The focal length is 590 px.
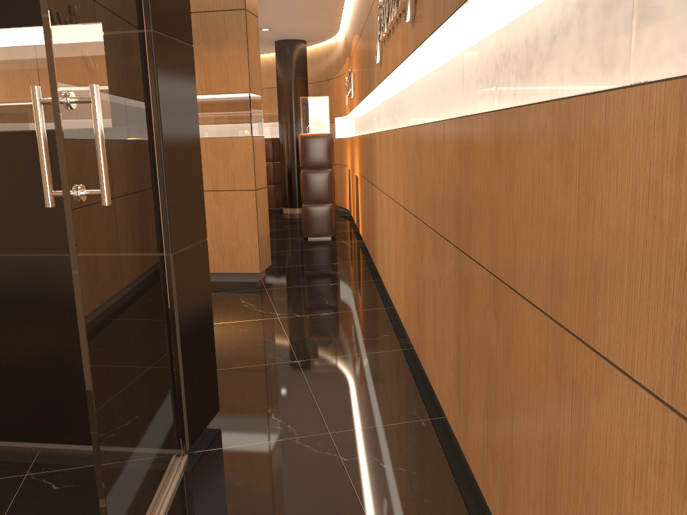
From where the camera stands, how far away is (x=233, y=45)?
557 centimetres

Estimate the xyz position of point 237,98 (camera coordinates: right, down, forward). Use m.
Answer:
(-1.01, -1.52, 5.66)

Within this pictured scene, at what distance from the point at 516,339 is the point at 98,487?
127 cm

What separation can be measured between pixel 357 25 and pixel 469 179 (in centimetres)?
582

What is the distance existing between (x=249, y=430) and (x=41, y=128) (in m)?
1.81

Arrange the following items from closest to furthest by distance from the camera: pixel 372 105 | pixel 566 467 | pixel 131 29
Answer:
pixel 566 467 < pixel 131 29 < pixel 372 105

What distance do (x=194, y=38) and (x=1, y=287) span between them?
3.73 m

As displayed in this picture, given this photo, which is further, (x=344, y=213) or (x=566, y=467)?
(x=344, y=213)

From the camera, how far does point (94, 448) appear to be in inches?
66.0

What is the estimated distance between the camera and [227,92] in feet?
18.6

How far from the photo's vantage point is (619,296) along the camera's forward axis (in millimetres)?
1102

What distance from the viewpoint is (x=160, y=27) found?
2350 millimetres

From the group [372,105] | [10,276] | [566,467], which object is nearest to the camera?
[566,467]

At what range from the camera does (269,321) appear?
15.3 ft

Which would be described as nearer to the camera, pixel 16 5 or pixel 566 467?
pixel 566 467

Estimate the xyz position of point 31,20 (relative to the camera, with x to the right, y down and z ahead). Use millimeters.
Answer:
(-1231, -935, 2345)

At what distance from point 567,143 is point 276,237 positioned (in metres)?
7.77

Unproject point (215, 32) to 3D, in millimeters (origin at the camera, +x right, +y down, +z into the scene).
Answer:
(-1202, -2107, 5569)

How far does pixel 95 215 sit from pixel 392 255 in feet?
10.2

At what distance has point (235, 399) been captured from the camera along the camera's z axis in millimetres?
3252

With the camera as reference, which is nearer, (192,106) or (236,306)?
(192,106)

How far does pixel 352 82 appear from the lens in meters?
8.46

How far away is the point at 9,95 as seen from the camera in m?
2.42
